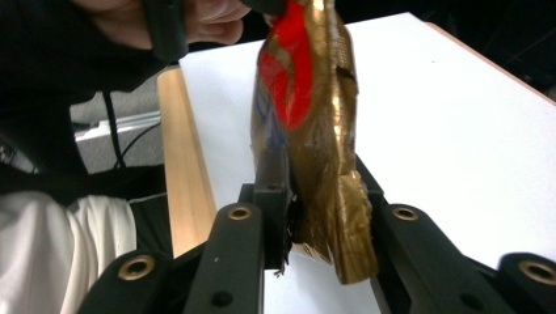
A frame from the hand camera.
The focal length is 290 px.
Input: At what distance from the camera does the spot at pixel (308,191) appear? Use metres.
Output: Roughly 0.086 metres.
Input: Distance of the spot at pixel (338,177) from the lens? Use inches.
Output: That's 2.9 inches.
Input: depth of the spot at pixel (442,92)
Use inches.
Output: 17.4 inches, roughly.
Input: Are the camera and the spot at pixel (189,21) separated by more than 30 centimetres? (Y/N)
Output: N
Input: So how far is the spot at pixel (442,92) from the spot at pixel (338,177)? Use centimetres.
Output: roughly 45.2 centimetres
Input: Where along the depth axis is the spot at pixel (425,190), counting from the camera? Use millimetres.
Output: The spot at pixel (425,190) sits about 325 millimetres away.
